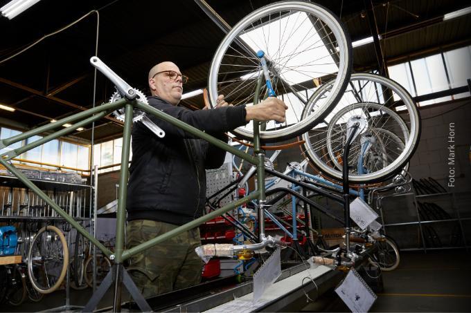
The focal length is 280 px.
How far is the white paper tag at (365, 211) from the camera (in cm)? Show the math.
Edge pixels: (350, 202), (371, 223)
True size ≈ 19.0 cm
Size in pixels = sqrt((371 - 350)^2 + (223 - 202)^2) = 30 px
Distance from the camera = focal length * true size / size in pixels = 280 * 19.0 / 30 = 177.3 cm
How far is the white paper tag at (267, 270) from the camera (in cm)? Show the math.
Edge pixels: (279, 247), (254, 300)
True size ≈ 19.7 cm
Size in pixels = sqrt((279 - 254)^2 + (300 - 247)^2) = 59 px
Distance from the camera = focal length * true size / size in pixels = 280 * 19.7 / 59 = 93.5 cm
